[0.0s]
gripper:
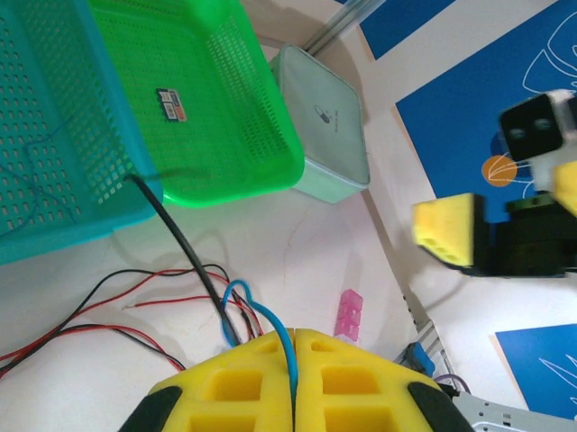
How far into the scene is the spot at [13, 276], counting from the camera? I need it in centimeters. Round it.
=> 34
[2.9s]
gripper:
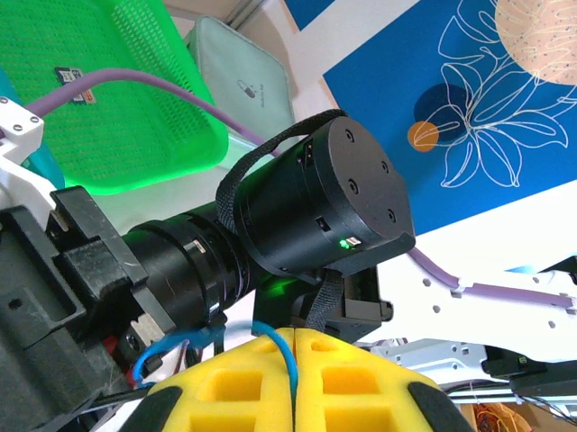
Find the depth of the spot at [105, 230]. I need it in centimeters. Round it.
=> 11
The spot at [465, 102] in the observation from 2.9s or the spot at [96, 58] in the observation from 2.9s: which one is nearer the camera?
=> spot at [96, 58] in the observation from 2.9s
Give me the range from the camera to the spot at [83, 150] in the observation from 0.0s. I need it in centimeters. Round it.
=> 40
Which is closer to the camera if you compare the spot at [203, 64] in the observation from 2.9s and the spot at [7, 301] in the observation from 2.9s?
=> spot at [7, 301] in the observation from 2.9s
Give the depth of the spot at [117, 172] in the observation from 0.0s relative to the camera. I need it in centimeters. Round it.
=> 37
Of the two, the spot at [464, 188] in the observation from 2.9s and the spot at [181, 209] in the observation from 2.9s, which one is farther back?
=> spot at [464, 188] in the observation from 2.9s
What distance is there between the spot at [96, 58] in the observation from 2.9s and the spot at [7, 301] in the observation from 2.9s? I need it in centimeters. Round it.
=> 54
